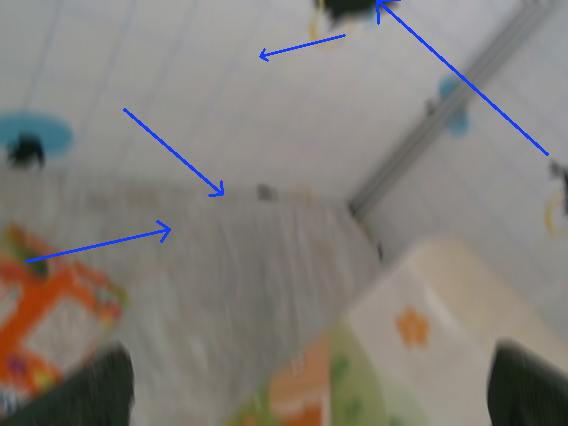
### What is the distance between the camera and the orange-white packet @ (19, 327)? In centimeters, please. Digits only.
37.2

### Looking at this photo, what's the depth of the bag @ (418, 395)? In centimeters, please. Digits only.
28.7

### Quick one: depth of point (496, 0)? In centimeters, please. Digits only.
69.2

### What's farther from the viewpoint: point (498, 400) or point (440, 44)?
point (440, 44)

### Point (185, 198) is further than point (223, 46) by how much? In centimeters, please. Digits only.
9.8

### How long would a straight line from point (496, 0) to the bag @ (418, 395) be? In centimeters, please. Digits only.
66.5

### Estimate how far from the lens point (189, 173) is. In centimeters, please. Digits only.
69.4

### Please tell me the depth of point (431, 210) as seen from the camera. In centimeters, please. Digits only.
85.0

